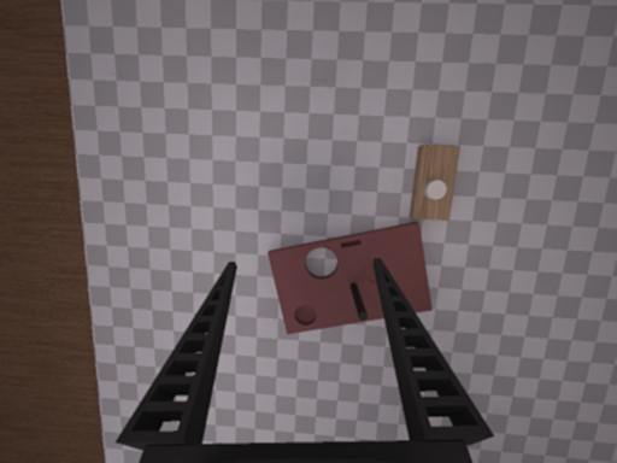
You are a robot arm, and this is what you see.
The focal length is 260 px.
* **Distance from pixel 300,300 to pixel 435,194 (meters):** 0.178
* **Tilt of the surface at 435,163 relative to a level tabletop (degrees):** 0
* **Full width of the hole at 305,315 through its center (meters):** 0.025
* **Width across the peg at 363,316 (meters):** 0.008
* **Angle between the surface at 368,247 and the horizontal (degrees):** 0
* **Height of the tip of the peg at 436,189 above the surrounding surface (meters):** 0.009
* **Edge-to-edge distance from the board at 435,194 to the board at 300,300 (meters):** 0.004
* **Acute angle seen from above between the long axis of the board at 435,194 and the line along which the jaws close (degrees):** 85
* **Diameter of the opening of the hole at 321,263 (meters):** 0.036
